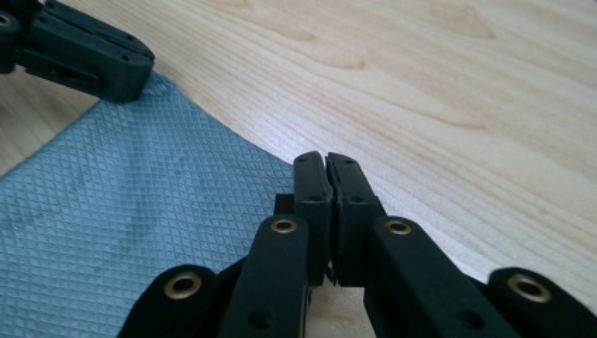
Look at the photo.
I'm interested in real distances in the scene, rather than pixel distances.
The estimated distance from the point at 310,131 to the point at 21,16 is 11.7cm.
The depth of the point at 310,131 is 14.2cm.
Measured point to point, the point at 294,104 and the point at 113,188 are 8.8cm apart.
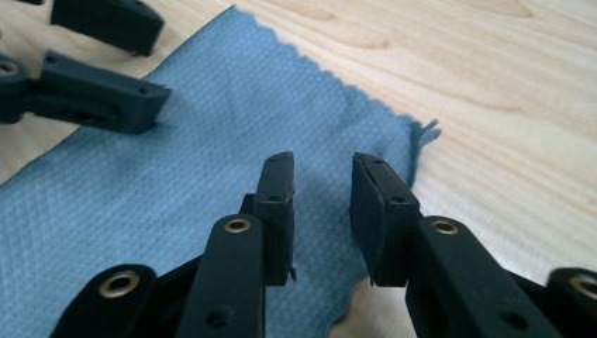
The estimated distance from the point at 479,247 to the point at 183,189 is 9.9cm.
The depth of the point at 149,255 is 10.7cm.
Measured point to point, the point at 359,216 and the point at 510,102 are 9.5cm apart.
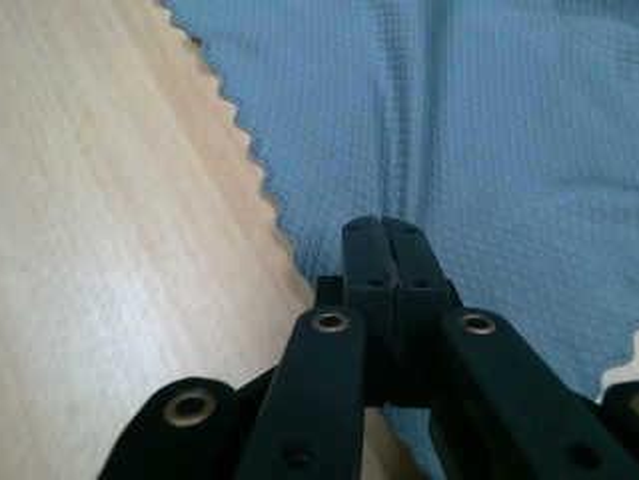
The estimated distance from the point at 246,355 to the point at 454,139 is 8.8cm.
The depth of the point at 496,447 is 5.2cm.
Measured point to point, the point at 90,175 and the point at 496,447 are 12.5cm apart.
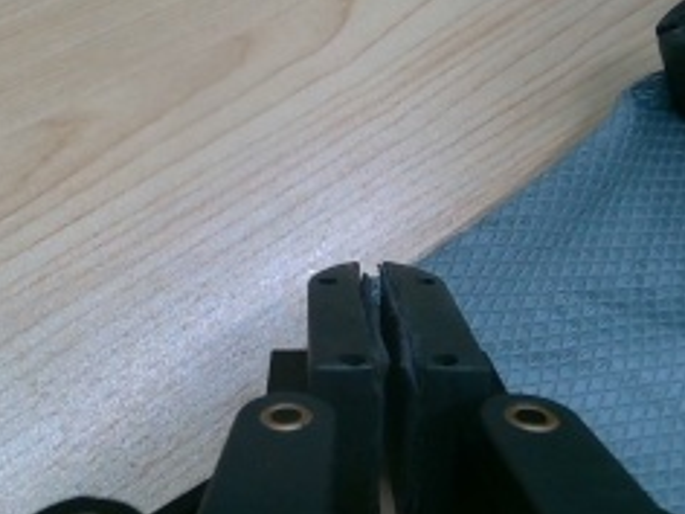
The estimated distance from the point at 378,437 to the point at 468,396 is 1.2cm.
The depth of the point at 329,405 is 7.3cm.
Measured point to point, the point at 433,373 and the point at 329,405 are 1.3cm apart.
